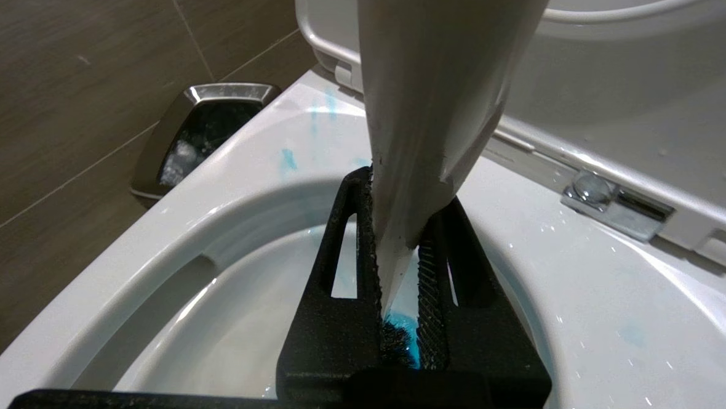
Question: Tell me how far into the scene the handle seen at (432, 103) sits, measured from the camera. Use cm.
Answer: 7.2 centimetres

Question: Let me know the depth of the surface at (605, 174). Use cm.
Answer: 24.3 centimetres

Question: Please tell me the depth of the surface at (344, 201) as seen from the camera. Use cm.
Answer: 10.9 centimetres

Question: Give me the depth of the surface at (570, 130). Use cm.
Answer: 24.5 centimetres

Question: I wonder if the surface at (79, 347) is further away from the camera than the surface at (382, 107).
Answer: yes

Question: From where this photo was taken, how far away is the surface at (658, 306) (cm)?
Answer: 22.8 centimetres

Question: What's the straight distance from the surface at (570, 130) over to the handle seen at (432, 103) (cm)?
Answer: 21.0 centimetres

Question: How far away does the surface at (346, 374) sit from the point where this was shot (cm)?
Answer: 6.6 centimetres

